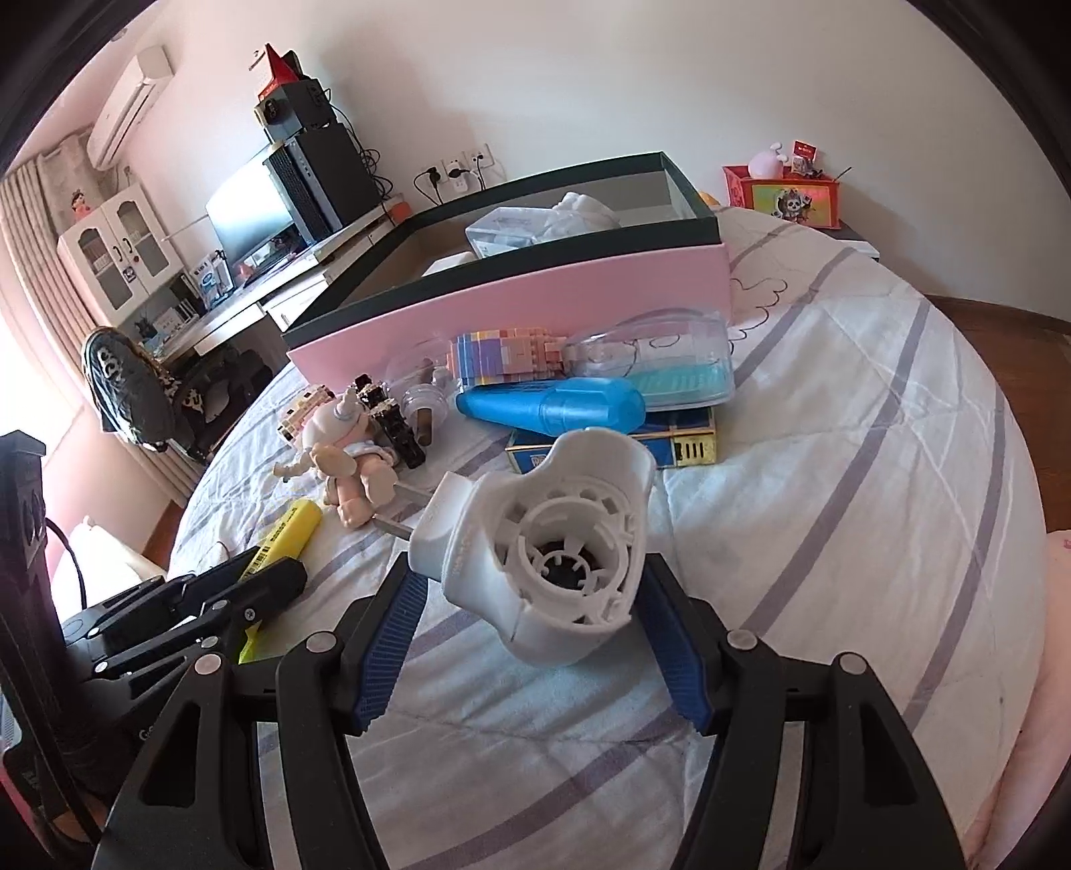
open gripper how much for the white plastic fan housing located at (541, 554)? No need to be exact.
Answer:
Approximately 0.04m.
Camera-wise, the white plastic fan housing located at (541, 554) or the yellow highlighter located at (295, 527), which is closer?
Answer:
The closer one is the white plastic fan housing.
